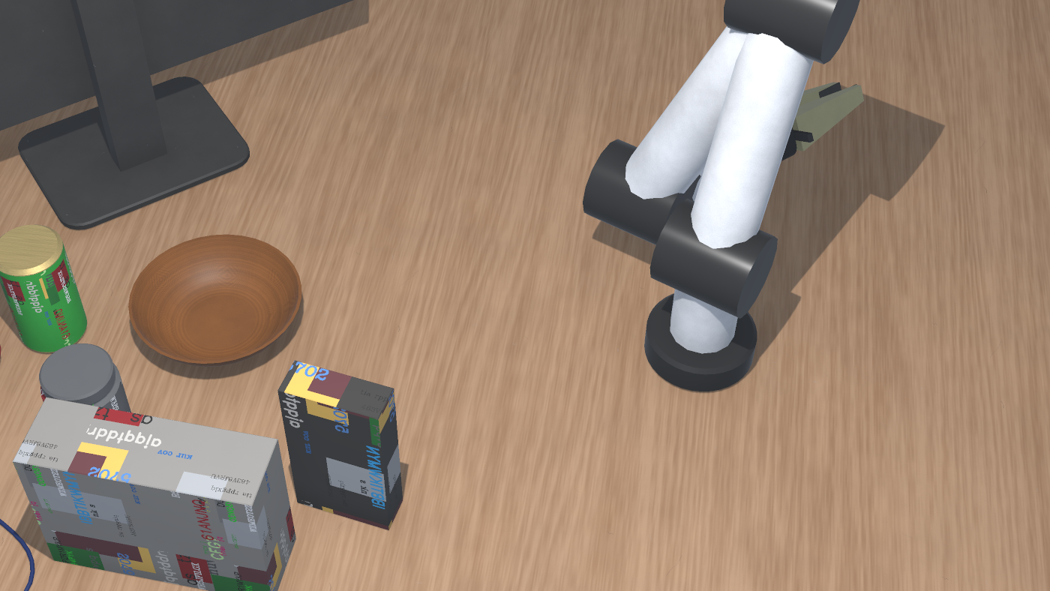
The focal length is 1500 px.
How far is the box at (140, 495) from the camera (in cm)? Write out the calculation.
True size ≈ 23.2 cm
Endpoints: (18, 474), (292, 523)
Size in pixels = √((292 - 18)² + (523 - 474)²) = 278 px
Depth = focal length × true size / size in pixels = 1500 × 23.2 / 278 = 125.2 cm
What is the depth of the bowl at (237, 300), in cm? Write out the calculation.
True size ≈ 16.8 cm
Endpoints: (129, 300), (300, 300)
Size in pixels = 300 - 129 = 171 px
Depth = focal length × true size / size in pixels = 1500 × 16.8 / 171 = 147.4 cm
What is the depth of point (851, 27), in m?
1.84
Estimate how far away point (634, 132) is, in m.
1.71
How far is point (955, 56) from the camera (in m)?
1.81
